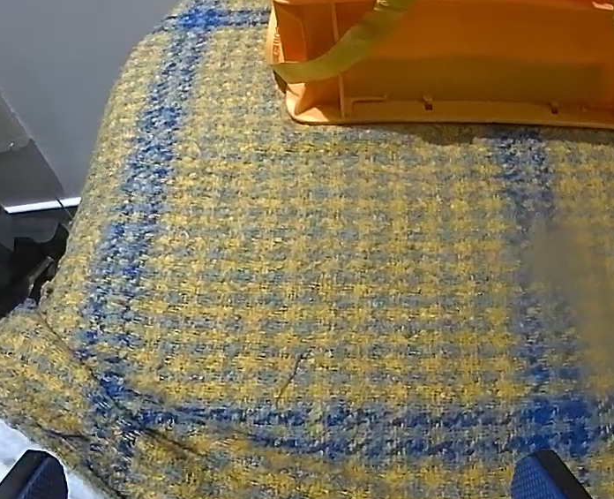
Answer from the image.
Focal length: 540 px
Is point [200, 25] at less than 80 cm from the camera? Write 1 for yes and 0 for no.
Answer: 1
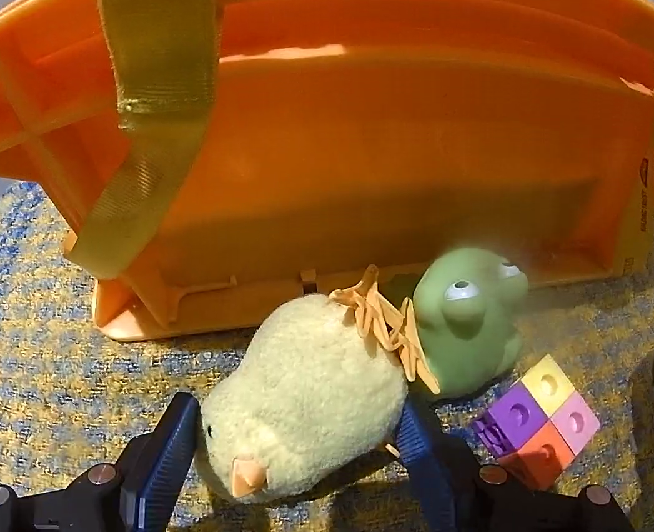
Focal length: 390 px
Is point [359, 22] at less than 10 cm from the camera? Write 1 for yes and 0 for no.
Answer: 1
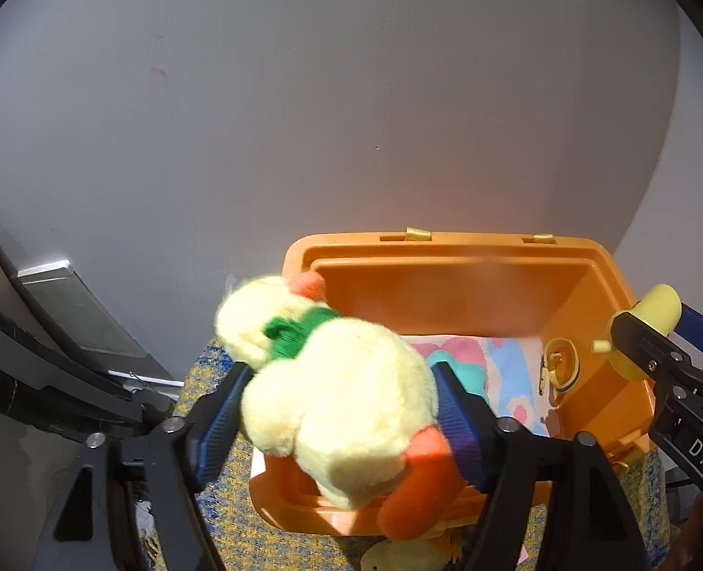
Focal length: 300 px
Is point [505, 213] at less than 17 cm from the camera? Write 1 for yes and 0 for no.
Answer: 0
